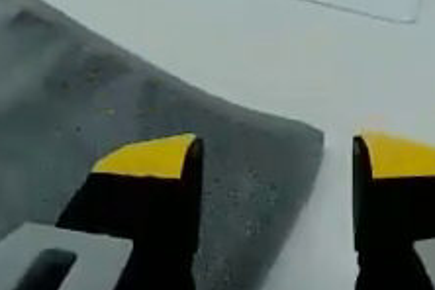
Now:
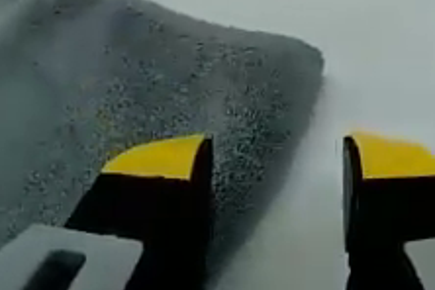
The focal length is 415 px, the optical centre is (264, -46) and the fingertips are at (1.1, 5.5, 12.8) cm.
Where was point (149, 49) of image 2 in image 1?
[168, 120]
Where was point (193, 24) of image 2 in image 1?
[206, 98]
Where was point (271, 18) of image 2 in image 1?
[278, 101]
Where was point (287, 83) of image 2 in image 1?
[295, 159]
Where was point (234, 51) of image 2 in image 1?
[245, 129]
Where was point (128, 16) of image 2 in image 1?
[151, 88]
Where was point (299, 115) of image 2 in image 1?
[306, 185]
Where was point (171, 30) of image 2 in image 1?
[187, 102]
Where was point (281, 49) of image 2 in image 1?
[287, 132]
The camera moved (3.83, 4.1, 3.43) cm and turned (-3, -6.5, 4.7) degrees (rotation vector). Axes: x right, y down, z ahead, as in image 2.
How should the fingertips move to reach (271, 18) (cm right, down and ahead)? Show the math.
In image 1: (278, 101)
Lens distortion: small
Without the rotation = (278, 101) rotated by (3, 6.5, -4.7) degrees = (336, 75)
Parallax in x = 336 - 271 = 65 px
Pixels from centre = 336 - 264 = 72 px
Depth = (focal length · move right - pixels from centre · move ahead) / parallax = (415 · 3.83 - 72 · 3.43) / 65 = (1589.45 - 246.96) / 65 = 1342.49 / 65 = 20.7 cm
Right of the camera = (x - centre x) · depth / focal length = (271 - 264) · 20.7 / 415 = 0.3 cm
Down from the camera = (y - centre y) · depth / focal length = (18 - (-46)) · 20.7 / 415 = 3.2 cm
Offset = (right, down, depth) - fingertips = (0.3, 3.2, 20.7) - (1.1, 5.5, 12.8) = (-0.8, -2.3, 7.9) cm
Would closing now pinch that exact spot? no
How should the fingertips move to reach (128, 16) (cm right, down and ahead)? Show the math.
In image 1: (151, 88)
Lens distortion: large, but it mostly cancels out here
Without the rotation = (151, 88) rotated by (3, 6.5, -4.7) degrees = (212, 68)
Parallax in x = 212 - 128 = 84 px
Pixels from centre = 212 - 264 = -52 px
Depth = (focal length · move right - pixels from centre · move ahead) / parallax = (415 · 3.83 - (-52) · 3.43) / 84 = (1589.45 - (-178.36)) / 84 = 1767.81 / 84 = 21.0 cm
Right of the camera ≈ -7.2 cm
Down from the camera ≈ 3.3 cm
Offset = (right, down, depth) - fingertips = (-7.2, 3.3, 21.0) - (1.1, 5.5, 12.8) = (-8.3, -2.2, 8.2) cm
Would closing now pinch that exact spot? no
